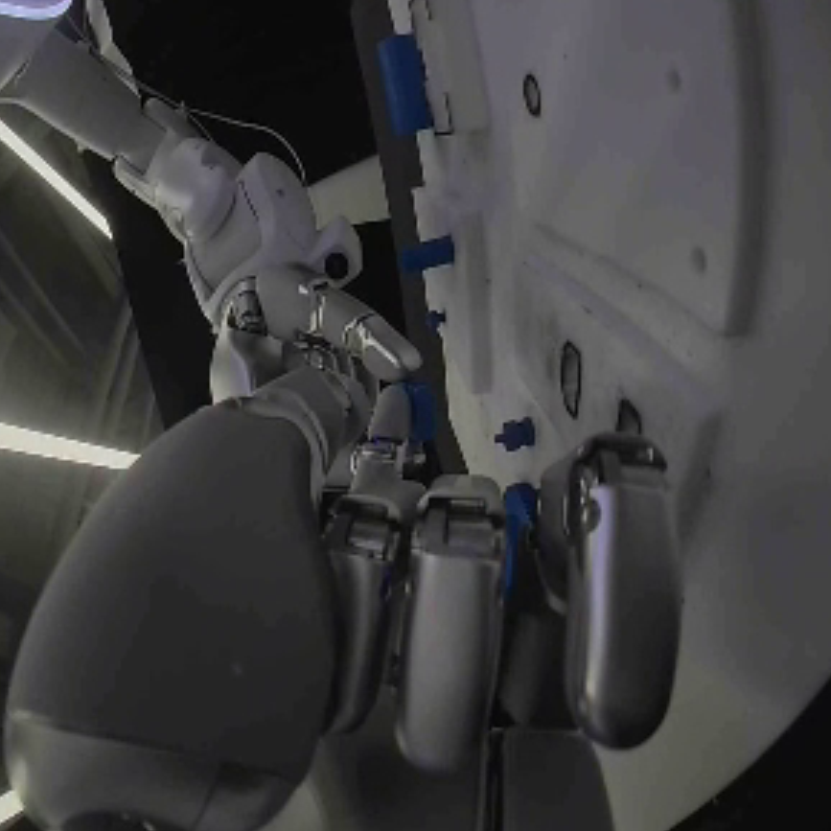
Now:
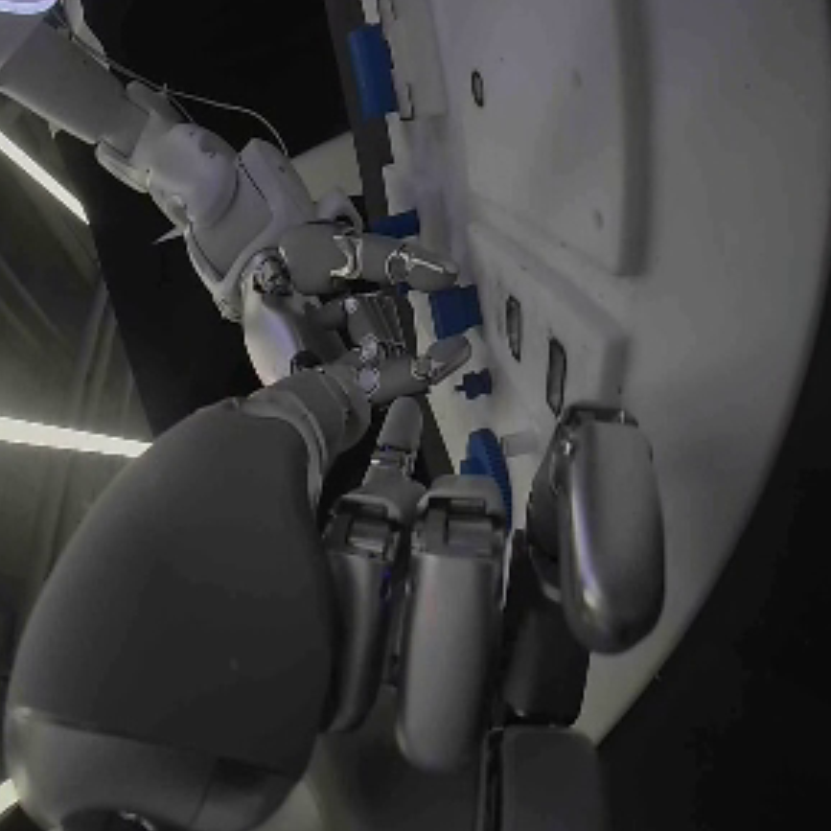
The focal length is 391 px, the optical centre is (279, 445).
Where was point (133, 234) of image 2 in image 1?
[157, 253]
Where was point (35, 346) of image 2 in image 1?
[59, 359]
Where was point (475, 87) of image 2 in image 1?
[529, 94]
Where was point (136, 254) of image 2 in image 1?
[159, 273]
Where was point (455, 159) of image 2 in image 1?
[498, 180]
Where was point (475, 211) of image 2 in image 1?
[522, 239]
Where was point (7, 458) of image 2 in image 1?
[27, 469]
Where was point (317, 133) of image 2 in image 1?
[342, 157]
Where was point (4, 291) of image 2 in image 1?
[29, 304]
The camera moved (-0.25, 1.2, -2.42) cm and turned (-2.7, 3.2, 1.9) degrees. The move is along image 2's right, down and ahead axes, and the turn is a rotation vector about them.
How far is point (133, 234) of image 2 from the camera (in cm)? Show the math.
In image 1: (157, 253)
Lens distortion: too large to triangulate
Estimated depth ≈ 147.9 cm
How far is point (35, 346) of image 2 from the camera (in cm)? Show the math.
In image 1: (59, 359)
Lens distortion: too large to triangulate
Estimated depth ≈ 287.6 cm
